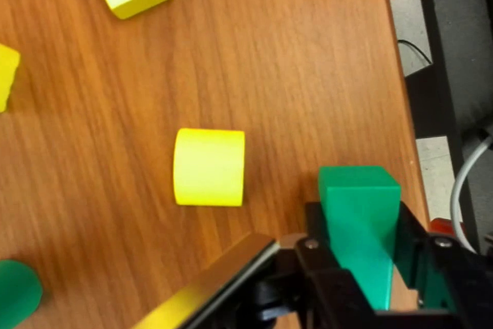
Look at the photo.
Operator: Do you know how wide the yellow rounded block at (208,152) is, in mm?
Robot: 32mm.
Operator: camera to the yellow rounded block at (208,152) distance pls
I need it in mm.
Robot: 174mm.
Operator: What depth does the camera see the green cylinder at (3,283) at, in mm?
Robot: 172mm.
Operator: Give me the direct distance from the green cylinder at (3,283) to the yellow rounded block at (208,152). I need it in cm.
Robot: 11.1cm.
